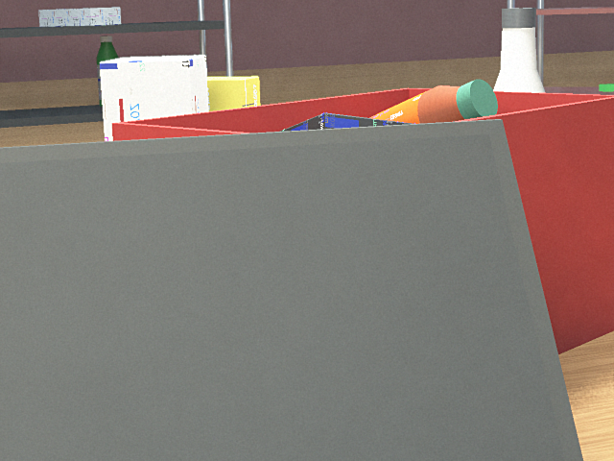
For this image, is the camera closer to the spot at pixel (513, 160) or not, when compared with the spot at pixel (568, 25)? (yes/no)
Yes.
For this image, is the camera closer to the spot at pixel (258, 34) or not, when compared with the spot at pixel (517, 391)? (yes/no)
No.
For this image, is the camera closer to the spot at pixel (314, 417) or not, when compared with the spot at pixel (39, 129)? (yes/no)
Yes.
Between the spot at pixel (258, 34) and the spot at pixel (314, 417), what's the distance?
About 394.5 cm.
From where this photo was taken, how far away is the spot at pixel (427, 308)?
About 53.2 cm.
